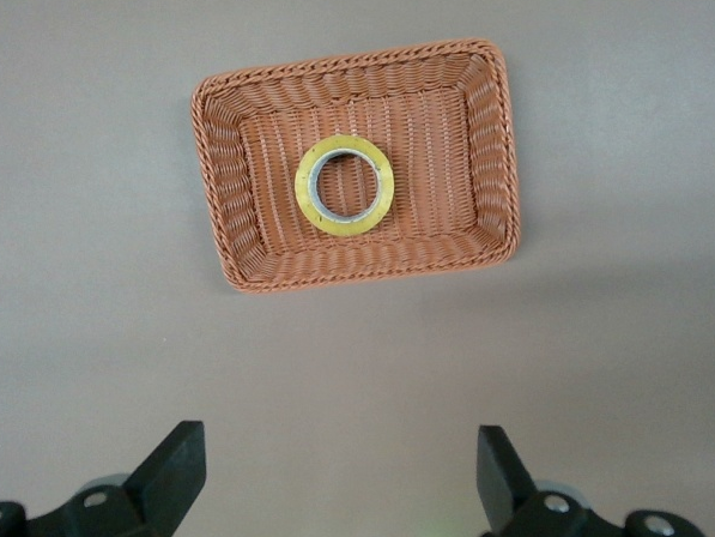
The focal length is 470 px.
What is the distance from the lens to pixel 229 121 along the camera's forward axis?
56.1 cm

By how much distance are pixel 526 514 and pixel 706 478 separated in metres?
0.721

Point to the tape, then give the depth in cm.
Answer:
[344, 185], 58.2 cm

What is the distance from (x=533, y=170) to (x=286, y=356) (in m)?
0.396

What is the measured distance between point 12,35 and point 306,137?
1.214 feet

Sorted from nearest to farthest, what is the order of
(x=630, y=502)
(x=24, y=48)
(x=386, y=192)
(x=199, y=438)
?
(x=199, y=438)
(x=386, y=192)
(x=24, y=48)
(x=630, y=502)

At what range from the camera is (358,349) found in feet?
2.022

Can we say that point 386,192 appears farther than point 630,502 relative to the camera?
No

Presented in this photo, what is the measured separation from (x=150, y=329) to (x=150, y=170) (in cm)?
20.8

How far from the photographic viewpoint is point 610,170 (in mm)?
557

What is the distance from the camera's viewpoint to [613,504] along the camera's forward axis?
63.2cm

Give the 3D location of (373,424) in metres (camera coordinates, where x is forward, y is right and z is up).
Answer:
(0.633, 0.022, -0.215)

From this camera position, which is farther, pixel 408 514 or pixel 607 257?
pixel 408 514

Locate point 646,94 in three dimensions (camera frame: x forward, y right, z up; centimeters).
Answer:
(53.9, 34.3, 20.7)

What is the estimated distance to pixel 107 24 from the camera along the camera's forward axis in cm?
56.2

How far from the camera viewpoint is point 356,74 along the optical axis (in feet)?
1.703

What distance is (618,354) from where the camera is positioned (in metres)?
0.595

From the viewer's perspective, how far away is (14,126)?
59.0 centimetres
